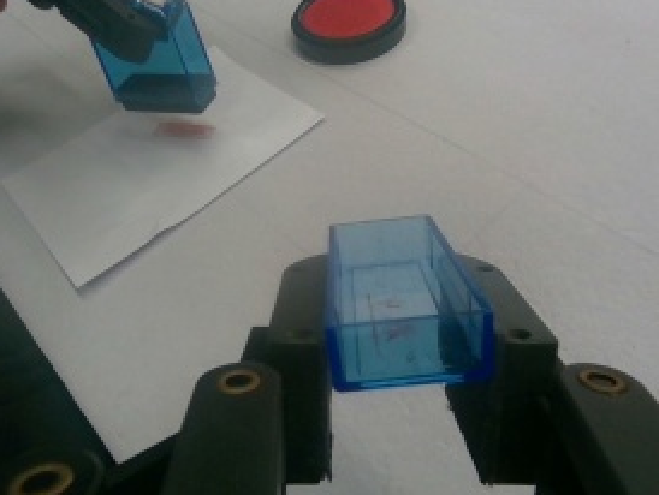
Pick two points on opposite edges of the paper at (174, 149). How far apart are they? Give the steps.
Actual span ≈ 14.6 cm
Endpoints: (39, 235), (273, 87)
Span in pixels = sqrt((273 - 39)^2 + (235 - 87)^2) = 277 px
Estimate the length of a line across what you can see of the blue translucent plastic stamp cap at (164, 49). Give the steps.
Actual span ≈ 4.9 cm
Endpoints: (106, 72), (198, 37)
Span in pixels = sqrt((198 - 106)^2 + (72 - 37)^2) = 98 px
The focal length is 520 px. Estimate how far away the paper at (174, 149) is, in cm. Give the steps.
Depth = focal length * actual span / span in pixels = 520 * 14.6 / 277 = 27.4 cm
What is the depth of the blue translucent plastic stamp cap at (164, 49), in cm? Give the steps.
Depth = focal length * actual span / span in pixels = 520 * 4.9 / 98 = 26.0 cm
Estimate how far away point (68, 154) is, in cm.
28.9
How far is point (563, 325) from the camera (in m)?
0.19
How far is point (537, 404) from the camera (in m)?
0.07
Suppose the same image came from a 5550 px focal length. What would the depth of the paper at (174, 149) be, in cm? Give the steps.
Depth = focal length * actual span / span in pixels = 5550 * 14.6 / 277 = 292.5 cm
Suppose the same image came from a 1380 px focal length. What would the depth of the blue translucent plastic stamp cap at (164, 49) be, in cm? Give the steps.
Depth = focal length * actual span / span in pixels = 1380 * 4.9 / 98 = 69.0 cm
